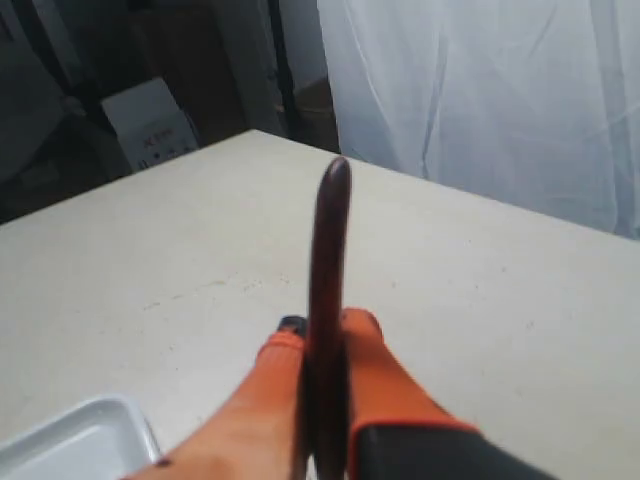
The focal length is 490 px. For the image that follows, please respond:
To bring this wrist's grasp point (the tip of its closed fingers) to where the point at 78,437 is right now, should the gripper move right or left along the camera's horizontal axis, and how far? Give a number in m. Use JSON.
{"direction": "left", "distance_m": 0.147}

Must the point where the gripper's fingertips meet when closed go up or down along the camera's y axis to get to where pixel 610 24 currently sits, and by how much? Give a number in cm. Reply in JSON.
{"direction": "up", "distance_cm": 20.6}

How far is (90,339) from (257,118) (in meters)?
1.30

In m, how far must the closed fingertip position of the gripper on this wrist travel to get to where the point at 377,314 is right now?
0.24

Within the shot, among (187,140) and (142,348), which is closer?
(142,348)

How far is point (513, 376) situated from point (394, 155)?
47.5 cm

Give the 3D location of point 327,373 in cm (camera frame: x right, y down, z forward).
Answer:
(0.2, 2.9, 9.2)

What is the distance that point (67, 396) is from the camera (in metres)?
0.34

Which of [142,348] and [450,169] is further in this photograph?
[450,169]

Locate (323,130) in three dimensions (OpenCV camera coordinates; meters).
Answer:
(0.008, -0.152, 0.837)

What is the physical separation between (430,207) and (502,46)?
206 mm

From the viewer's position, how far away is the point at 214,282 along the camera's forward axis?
430mm

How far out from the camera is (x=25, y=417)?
329 mm

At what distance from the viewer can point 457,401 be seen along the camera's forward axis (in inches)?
10.75

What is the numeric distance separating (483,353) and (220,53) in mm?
1480

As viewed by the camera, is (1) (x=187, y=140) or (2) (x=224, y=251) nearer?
(2) (x=224, y=251)

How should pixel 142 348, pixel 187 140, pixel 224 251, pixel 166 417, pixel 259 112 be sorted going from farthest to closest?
pixel 259 112
pixel 187 140
pixel 224 251
pixel 142 348
pixel 166 417

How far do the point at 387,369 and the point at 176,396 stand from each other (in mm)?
265

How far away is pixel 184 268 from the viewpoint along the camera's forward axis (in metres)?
0.46

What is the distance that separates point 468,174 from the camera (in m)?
0.64

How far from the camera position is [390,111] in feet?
2.27

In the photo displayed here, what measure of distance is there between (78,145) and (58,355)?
1297mm

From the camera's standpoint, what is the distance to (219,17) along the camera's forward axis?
1554 millimetres

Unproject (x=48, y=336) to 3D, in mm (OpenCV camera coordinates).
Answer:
(-221, 96, 407)

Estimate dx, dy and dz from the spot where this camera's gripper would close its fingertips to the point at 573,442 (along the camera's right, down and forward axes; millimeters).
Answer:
(121, 74, 119)

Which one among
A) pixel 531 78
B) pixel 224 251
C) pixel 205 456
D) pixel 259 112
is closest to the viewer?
pixel 205 456

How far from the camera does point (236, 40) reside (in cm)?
152.7
